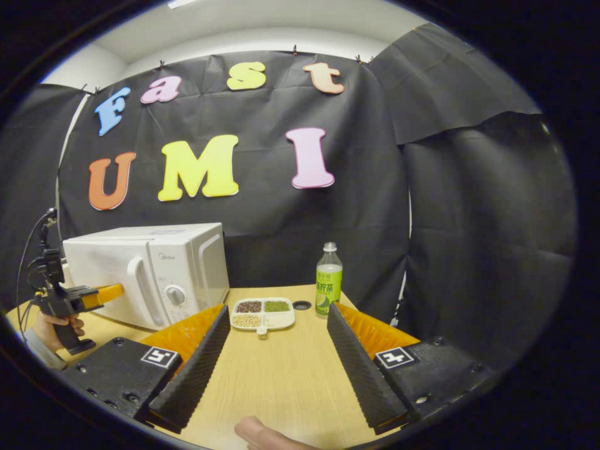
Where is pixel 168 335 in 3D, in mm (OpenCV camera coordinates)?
(-73, 73, 79)

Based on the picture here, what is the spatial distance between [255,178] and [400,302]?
0.920 meters

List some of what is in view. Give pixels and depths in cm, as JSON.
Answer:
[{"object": "small dark cap", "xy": [302, 305], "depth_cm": 53.9}, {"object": "table", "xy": [277, 375], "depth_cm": 24.8}, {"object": "microwave oven", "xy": [146, 269], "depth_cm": 29.1}, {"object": "divided dish", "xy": [263, 312], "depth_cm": 47.2}, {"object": "upright bottle", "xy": [329, 281], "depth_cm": 44.7}]

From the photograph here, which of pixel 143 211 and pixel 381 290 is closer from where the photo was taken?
pixel 143 211

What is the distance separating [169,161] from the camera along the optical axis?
65.0 centimetres

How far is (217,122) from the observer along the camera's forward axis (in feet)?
2.274

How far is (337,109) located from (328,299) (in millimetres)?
837

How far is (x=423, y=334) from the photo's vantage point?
597mm

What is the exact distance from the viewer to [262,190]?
737mm

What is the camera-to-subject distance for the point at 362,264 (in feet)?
2.596

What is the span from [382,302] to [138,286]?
937 mm

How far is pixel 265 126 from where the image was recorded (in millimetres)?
729

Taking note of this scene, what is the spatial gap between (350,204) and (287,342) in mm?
609

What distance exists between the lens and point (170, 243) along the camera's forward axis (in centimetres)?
31.1

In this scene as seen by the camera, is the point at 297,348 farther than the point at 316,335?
No

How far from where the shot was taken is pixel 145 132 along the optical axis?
1.927ft

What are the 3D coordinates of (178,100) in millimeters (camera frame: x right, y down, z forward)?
(-533, -672, 614)

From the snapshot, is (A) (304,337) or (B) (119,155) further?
(B) (119,155)
